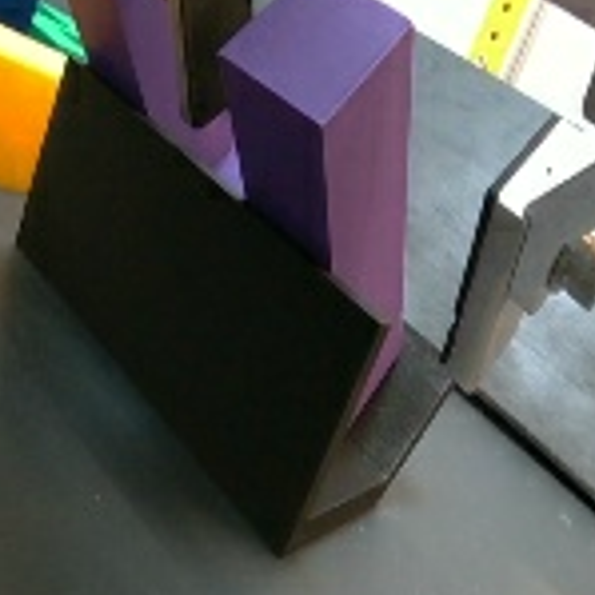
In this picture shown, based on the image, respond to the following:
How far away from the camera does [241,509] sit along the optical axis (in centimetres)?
15.2

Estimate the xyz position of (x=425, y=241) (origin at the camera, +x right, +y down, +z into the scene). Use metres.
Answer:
(0.083, -0.027, 0.408)

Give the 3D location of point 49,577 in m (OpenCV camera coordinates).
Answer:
(-0.043, 0.036, 0.106)

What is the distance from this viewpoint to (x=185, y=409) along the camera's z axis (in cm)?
16.2

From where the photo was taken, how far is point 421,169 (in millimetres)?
440

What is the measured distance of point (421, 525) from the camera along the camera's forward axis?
0.658ft

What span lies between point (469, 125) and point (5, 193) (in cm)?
33.3

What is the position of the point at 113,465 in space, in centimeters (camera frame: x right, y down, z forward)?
(-4.1, 2.8, 13.9)

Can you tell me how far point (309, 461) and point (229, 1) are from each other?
0.274ft

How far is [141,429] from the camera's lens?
0.516ft

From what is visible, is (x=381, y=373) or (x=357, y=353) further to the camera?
(x=381, y=373)

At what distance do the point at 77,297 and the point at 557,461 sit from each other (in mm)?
260

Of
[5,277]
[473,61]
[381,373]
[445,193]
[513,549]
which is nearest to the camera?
[5,277]

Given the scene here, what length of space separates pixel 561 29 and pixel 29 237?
50.5 centimetres

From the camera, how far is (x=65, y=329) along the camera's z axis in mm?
175

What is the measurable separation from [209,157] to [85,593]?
0.404 ft

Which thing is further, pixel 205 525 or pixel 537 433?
pixel 537 433

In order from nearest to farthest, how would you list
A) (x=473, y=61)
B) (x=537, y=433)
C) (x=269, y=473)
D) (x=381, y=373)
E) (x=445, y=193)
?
(x=269, y=473)
(x=381, y=373)
(x=537, y=433)
(x=445, y=193)
(x=473, y=61)

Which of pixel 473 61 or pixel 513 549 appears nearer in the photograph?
pixel 513 549

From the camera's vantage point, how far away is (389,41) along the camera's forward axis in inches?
5.12

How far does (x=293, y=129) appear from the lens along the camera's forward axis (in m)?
0.129

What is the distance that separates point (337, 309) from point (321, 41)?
4.3 cm

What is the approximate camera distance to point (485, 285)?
4.46 inches
